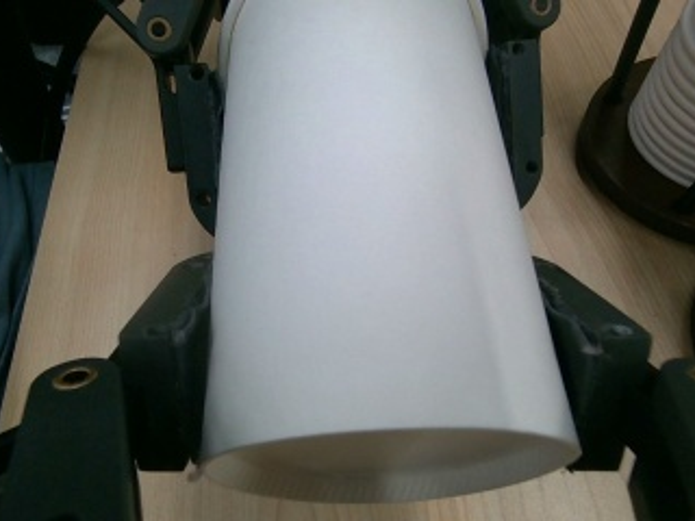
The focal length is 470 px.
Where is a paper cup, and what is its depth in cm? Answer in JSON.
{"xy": [385, 398], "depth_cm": 5.5}
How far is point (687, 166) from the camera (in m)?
0.186
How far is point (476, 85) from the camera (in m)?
0.079
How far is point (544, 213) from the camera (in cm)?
21.1
